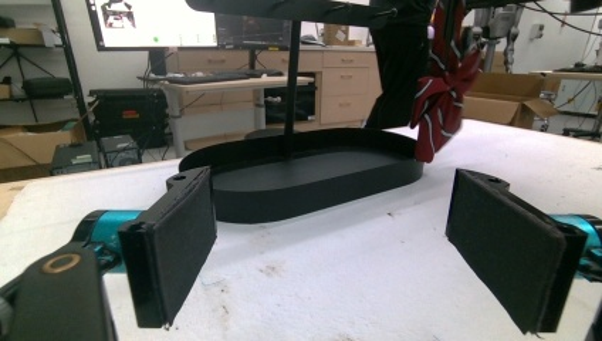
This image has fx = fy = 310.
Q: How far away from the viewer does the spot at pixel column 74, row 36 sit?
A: 249 cm.
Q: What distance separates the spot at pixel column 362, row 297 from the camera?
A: 19 cm.
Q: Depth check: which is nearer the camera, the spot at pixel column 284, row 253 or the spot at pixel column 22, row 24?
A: The spot at pixel column 284, row 253.
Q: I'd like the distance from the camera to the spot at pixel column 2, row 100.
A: 230 cm.
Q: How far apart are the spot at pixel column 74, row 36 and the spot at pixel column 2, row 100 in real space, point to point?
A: 72 cm.
